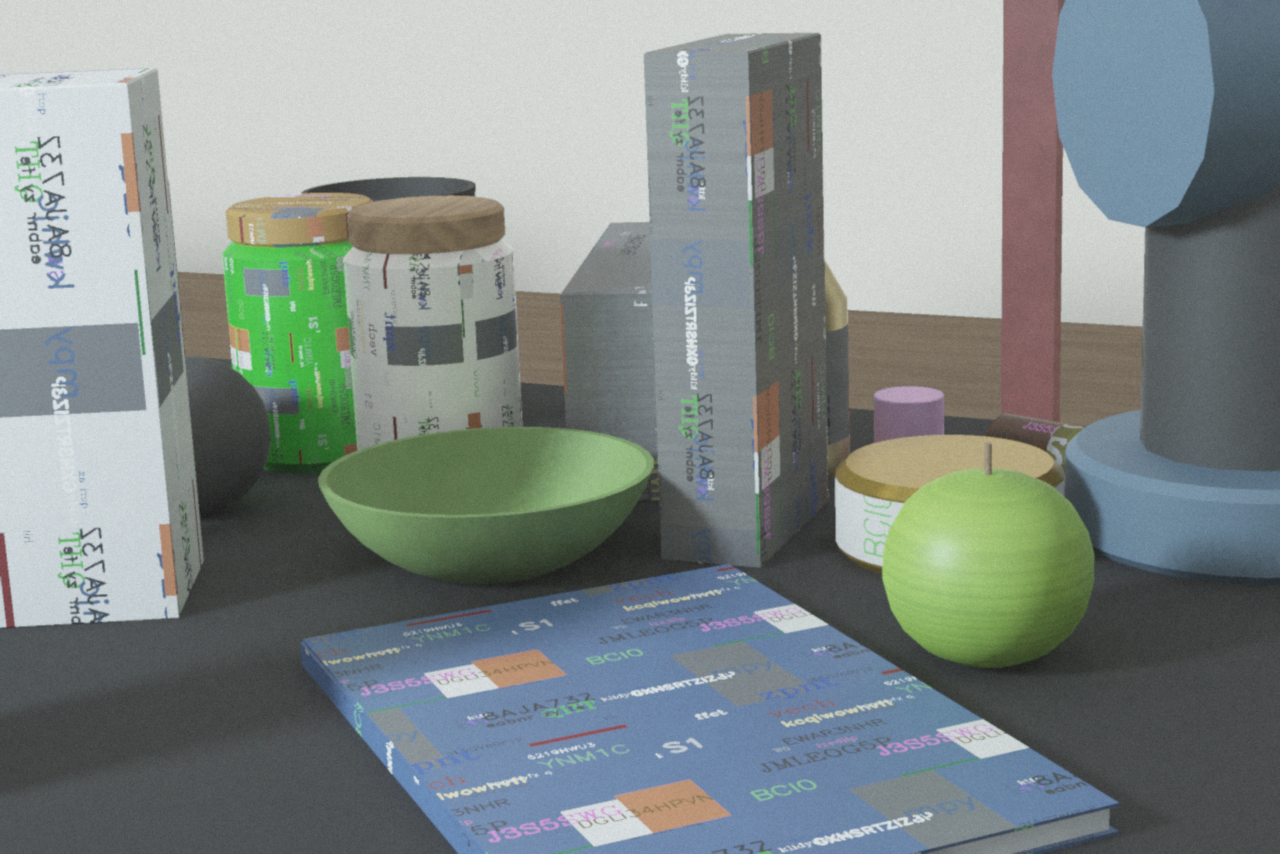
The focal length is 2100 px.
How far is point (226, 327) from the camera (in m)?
5.690
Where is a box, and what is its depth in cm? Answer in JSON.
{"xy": [737, 292], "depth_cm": 75.6}
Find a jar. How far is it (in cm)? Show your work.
Location: (294, 321)
Endpoints: (282, 471), (300, 194)
Size in pixels = √((300 - 282)² + (471 - 194)²) = 278 px
Real size ≈ 12.4 cm
Distance from the camera = focal length · real size / size in pixels = 2100 · 12.4 / 278 = 93.7 cm
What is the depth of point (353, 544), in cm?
82.9
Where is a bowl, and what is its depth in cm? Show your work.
Location: (487, 487)
Endpoints: (329, 505), (634, 505)
Size in pixels = 634 - 329 = 305 px
Real size ≈ 11.1 cm
Distance from the camera = focal length · real size / size in pixels = 2100 · 11.1 / 305 = 76.4 cm
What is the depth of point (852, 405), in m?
4.580
